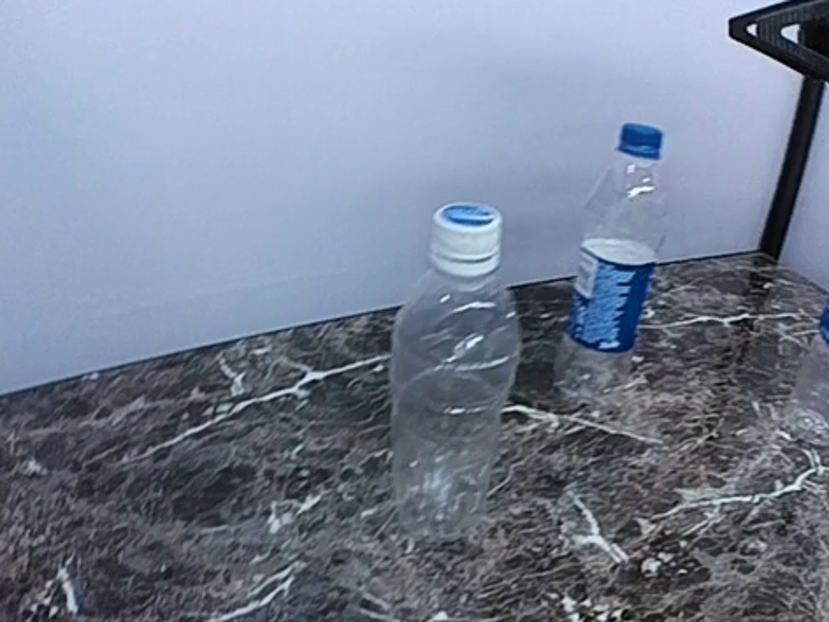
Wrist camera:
Q1. In this photo, which edge of the blue cap at pixel (640,139) faces toward the bottle at pixel (455,334): right or left?
A1. left

Q2. To crop this photo so the blue cap at pixel (640,139) is cut out but the bottle at pixel (455,334) stays in, which side should be trimmed: right or left?
A2. right

Q3. Suppose the image is a map with north at the bottom. Is the blue cap at pixel (640,139) north of the bottle at pixel (455,334)?
A3. no

